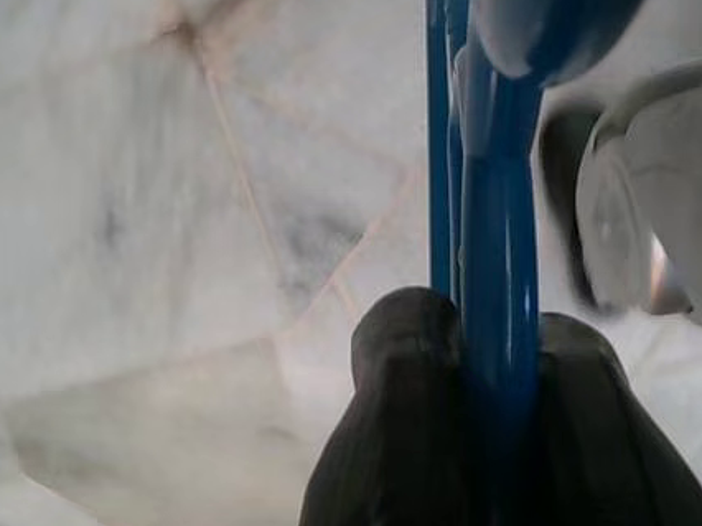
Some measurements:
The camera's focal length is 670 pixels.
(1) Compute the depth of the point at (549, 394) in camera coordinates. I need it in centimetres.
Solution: 6.9
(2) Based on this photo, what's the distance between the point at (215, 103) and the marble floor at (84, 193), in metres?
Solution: 0.168
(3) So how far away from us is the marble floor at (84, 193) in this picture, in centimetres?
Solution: 70.2
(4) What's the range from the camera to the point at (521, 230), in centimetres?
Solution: 7.1
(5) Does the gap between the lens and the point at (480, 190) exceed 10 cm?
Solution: No.
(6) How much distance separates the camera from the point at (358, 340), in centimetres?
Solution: 8.9
